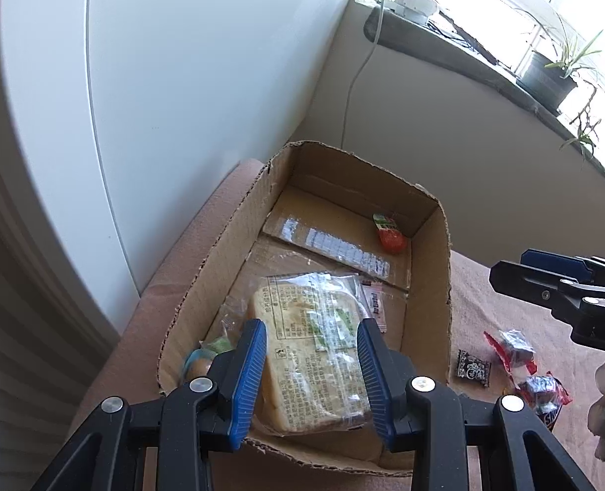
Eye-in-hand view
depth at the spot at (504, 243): 77 centimetres
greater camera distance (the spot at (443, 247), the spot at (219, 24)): The spot at (443, 247)
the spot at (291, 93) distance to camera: 45 centimetres
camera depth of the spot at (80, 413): 15 centimetres
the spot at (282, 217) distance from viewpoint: 29 centimetres
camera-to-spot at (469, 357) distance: 25 centimetres
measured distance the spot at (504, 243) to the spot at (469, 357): 69 centimetres
